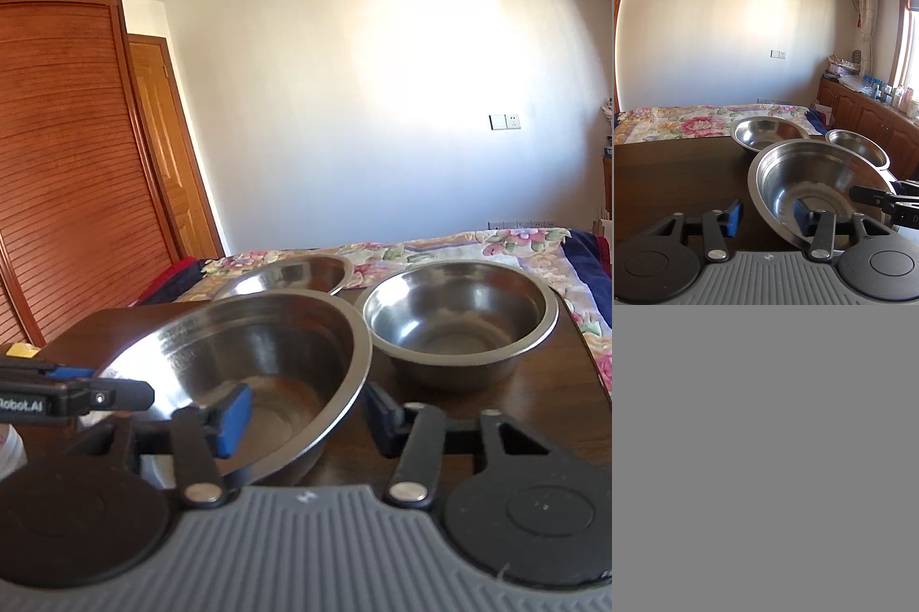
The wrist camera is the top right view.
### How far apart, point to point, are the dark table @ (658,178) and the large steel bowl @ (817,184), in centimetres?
My estimate is 21.7 cm.

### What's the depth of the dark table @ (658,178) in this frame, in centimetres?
Looks like 20.8 cm.

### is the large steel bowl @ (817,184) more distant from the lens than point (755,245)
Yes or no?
yes

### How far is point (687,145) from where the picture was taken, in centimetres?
Its depth is about 28.3 cm.

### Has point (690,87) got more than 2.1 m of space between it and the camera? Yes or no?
no

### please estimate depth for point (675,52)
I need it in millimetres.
About 1387 mm from the camera.

